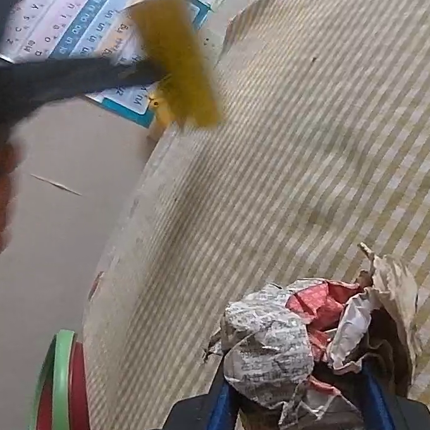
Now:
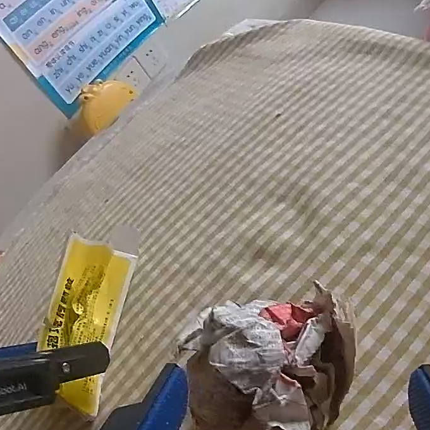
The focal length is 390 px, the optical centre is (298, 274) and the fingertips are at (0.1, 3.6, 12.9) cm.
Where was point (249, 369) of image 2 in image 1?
[268, 382]
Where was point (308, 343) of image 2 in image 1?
[348, 331]
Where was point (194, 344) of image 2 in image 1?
[217, 349]
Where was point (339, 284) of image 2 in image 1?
[402, 237]
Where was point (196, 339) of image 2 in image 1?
[218, 343]
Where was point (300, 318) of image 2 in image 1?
[342, 297]
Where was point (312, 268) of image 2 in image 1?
[368, 223]
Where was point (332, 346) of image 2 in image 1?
[388, 324]
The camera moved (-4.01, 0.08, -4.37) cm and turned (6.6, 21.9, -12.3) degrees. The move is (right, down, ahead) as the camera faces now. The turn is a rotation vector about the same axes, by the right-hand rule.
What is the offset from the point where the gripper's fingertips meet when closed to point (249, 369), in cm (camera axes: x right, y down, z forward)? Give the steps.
In image 1: (268, 382)
Lens distortion: small
With the camera's turn undone = (268, 382) rotated by (-6.6, -21.9, 12.3) degrees = (68, 421)
Shift in x = 68 - 249 = -181 px
Pixels from centre = 68 - 298 = -230 px
Depth = (focal length * move right - pixels from centre * move ahead) / shift = (390 * (-4.01) - (-230) * (-4.37)) / (-181) = (-1563.9 - 1005.1) / (-181) = -2569 / (-181) = 14.2 cm
Right of the camera = (x - centre x) * depth / focal length = (249 - 298) * 14.2 / 390 = -1.8 cm
Down from the camera = (y - centre y) * depth / focal length = (369 - 274) * 14.2 / 390 = 3.5 cm
From the fingertips = (right, down, depth) - fingertips = (-1.8, 3.5, 14.2) - (0.1, 3.6, 12.9) = (-1.9, -0.1, 1.3) cm
Would closing now pinch that exact spot? maybe
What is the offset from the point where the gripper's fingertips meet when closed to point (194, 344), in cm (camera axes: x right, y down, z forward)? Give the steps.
In image 1: (217, 349)
Lens distortion: small
With the camera's turn undone = (217, 349) rotated by (-6.6, -21.9, 12.3) degrees = (10, 374)
Shift in x = 10 - 194 = -184 px
Pixels from centre = 10 - 298 = -288 px
Depth = (focal length * move right - pixels from centre * move ahead) / shift = (390 * (-4.01) - (-288) * (-4.37)) / (-184) = (-1563.9 - 1258.56) / (-184) = -2822.46 / (-184) = 15.3 cm
Right of the camera ~ -4.2 cm
Down from the camera ~ 2.9 cm
From the fingertips = (right, down, depth) - fingertips = (-4.2, 2.9, 15.3) - (0.1, 3.6, 12.9) = (-4.3, -0.7, 2.4) cm
Would closing now pinch that exact spot? no
